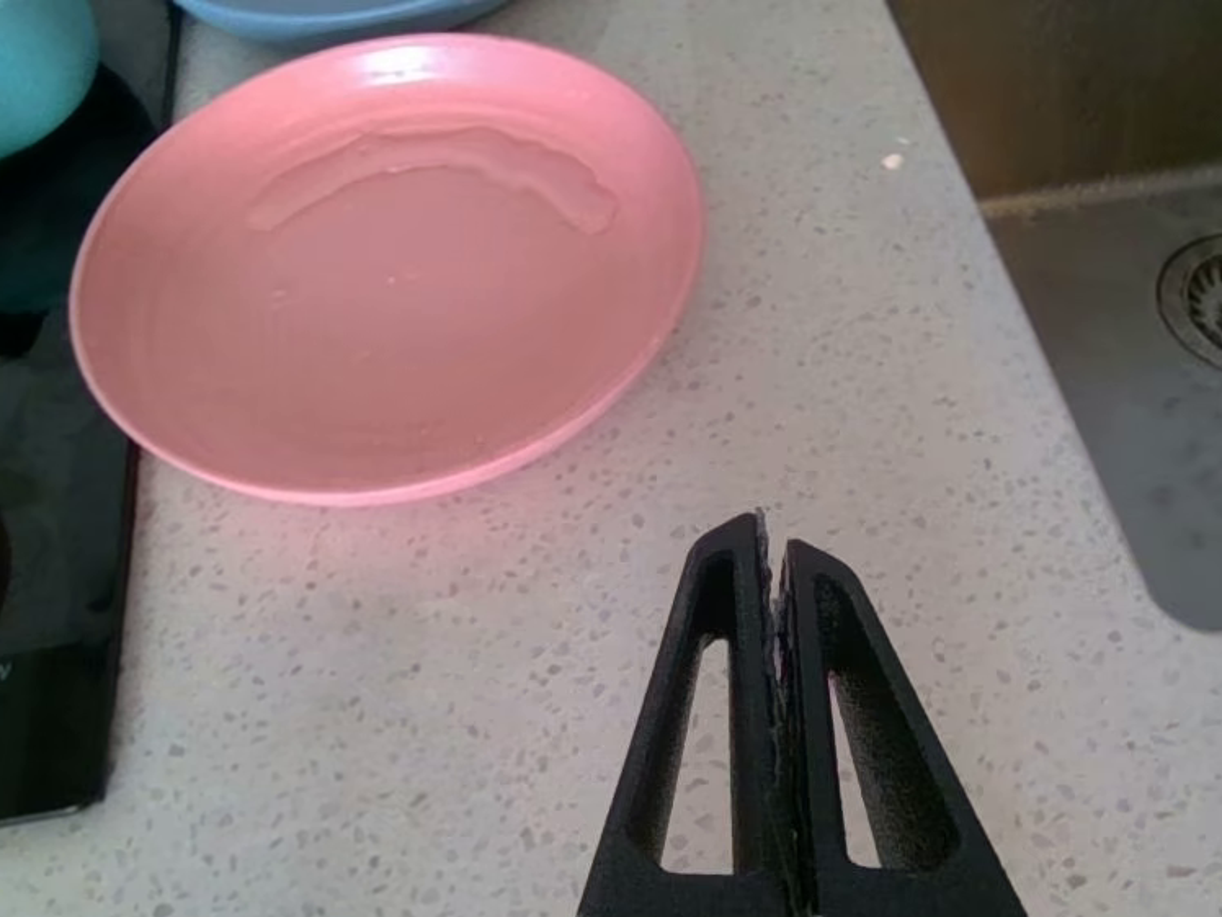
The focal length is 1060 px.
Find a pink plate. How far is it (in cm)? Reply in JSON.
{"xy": [389, 262], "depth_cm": 37.2}
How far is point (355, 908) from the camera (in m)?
0.267
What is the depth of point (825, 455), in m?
0.315
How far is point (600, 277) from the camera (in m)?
0.352
